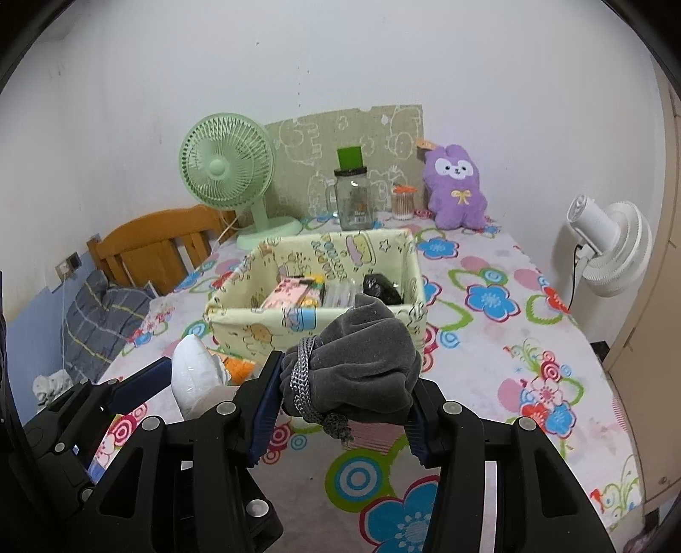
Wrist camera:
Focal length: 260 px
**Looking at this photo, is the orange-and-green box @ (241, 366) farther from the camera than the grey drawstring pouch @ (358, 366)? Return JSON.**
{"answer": true}

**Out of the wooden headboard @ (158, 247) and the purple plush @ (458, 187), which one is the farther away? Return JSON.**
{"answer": "wooden headboard"}

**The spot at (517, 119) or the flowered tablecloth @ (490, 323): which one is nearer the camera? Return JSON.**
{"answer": "flowered tablecloth @ (490, 323)"}

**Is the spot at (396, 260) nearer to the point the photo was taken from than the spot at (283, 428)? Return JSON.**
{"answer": false}

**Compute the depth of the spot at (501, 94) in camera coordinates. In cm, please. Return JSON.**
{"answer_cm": 42.4}

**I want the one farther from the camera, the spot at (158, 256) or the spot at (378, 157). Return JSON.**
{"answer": "spot at (158, 256)"}

